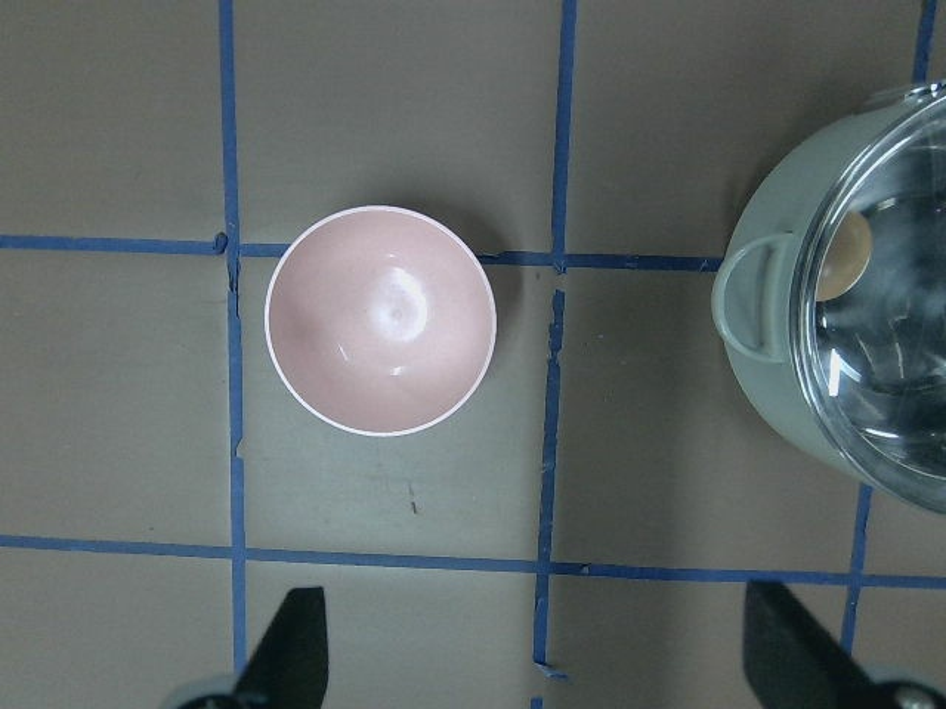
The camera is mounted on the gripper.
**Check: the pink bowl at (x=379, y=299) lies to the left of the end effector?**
Yes.

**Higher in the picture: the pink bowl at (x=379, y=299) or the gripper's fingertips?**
The pink bowl at (x=379, y=299).

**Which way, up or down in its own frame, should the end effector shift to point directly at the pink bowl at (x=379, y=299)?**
Up.

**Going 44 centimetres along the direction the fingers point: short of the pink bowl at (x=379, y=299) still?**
No.

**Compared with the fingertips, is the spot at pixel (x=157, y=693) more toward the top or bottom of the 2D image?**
Bottom.

